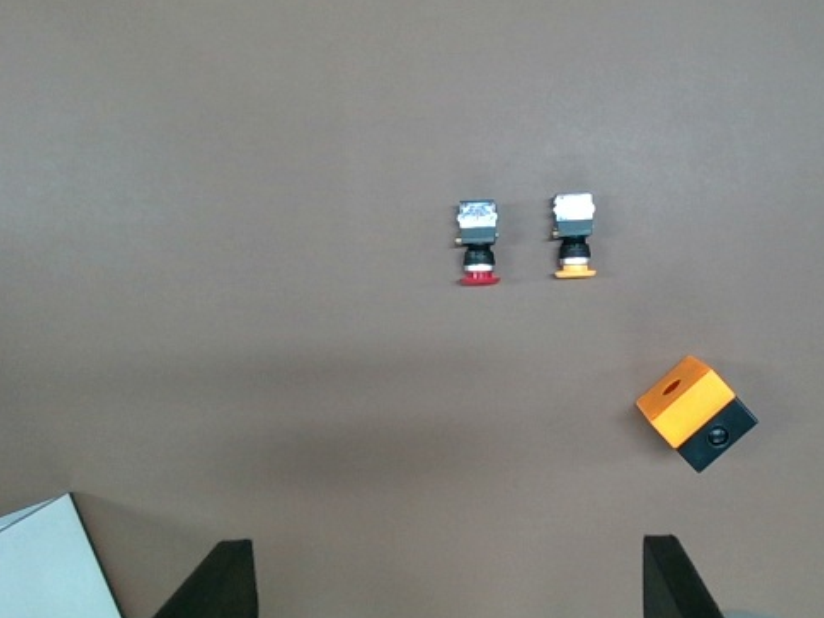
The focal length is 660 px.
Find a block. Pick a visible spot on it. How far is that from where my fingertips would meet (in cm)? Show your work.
Where the fingertips would meet: at (449, 549), depth ≈ 16.4 cm
Block: at (690, 407), depth ≈ 57.5 cm
Ahead = object depth − fingertip depth = 57.5 − 16.4 = 41.1 cm
Right of the fingertips ≈ 18.4 cm
Down from the fingertips ≈ 2.6 cm
Distance = √(ahead² + right² + down²) = √(41.1² + 18.4² + 2.6²) = 45.1 cm
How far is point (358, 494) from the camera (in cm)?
67.3
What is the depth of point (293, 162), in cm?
63.6
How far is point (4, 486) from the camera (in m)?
0.679
